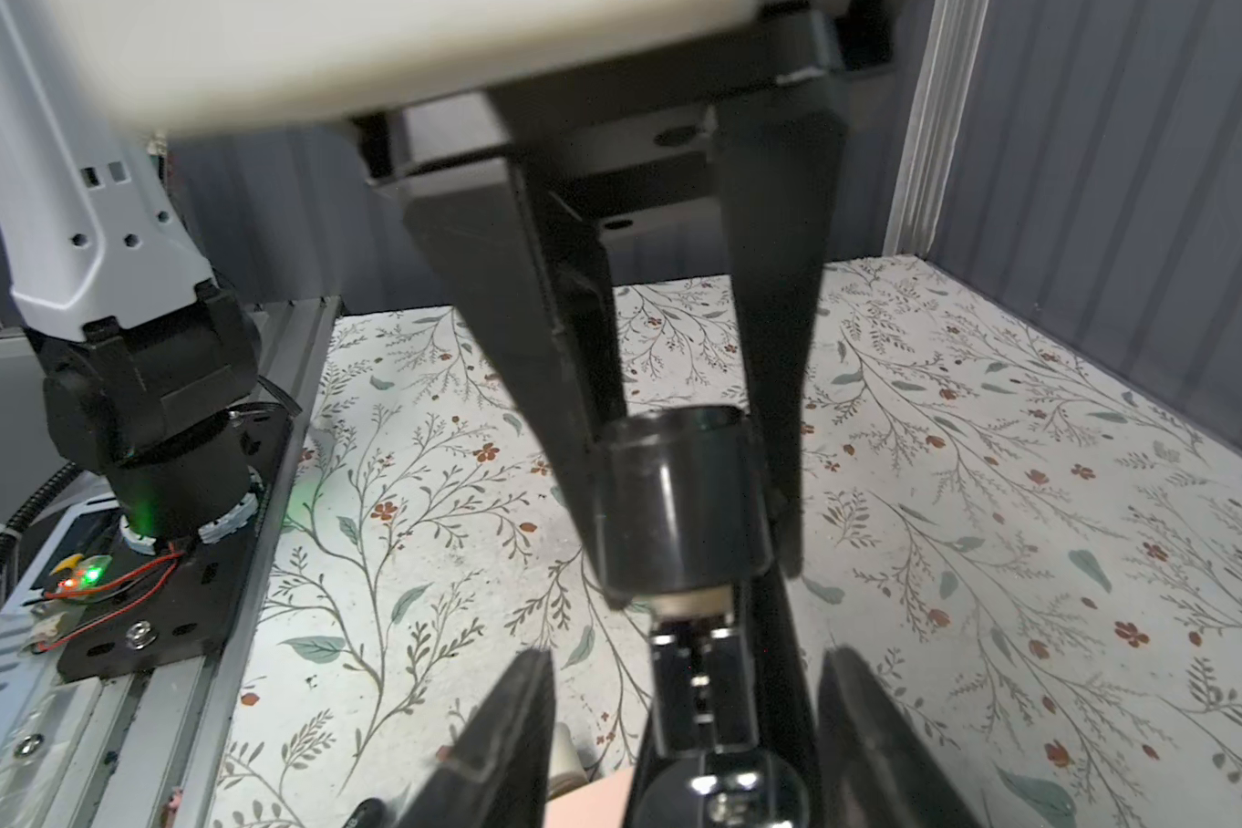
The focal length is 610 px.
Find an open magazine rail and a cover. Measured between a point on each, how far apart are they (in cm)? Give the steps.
Open magazine rail: pixel (698, 688), depth ≈ 8.2 cm
Cover: pixel (677, 499), depth ≈ 9.0 cm
Difference in the image plane ≈ 2.2 cm
Depth difference = 9.0 − 8.2 = 0.8 cm
Total distance = √(difference in the image plane² + depth difference²) = √(2.2² + 0.8²) = 2.3 cm
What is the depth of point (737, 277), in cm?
9.8
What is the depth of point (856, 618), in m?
0.354
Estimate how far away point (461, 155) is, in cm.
9.5
